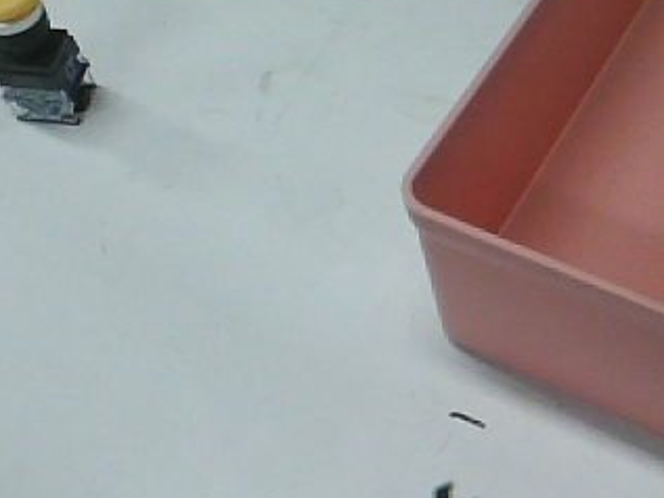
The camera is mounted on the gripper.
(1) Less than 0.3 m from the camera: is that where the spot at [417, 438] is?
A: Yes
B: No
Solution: B: No
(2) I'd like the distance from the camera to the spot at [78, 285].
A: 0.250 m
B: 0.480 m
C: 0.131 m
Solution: B: 0.480 m
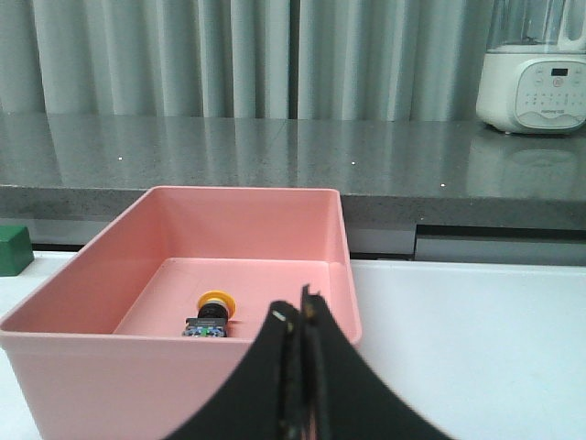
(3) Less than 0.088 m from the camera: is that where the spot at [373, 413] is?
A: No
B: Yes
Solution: B: Yes
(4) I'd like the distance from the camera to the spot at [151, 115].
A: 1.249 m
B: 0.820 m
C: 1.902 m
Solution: A: 1.249 m
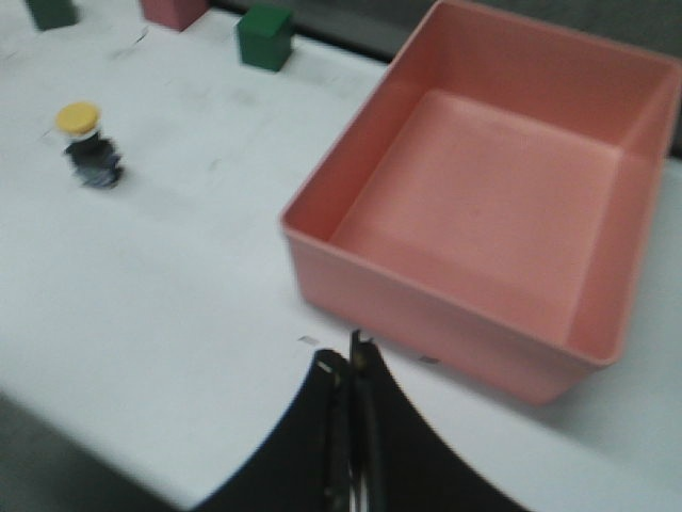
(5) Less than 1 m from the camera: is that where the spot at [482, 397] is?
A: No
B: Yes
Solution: B: Yes
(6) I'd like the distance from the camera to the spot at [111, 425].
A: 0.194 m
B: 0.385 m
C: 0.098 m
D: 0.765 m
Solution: B: 0.385 m
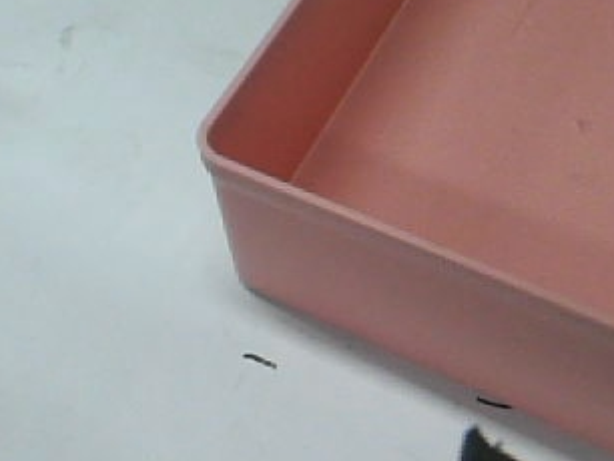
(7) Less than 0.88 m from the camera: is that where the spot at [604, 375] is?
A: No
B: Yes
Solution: B: Yes
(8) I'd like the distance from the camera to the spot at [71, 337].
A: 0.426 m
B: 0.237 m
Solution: A: 0.426 m
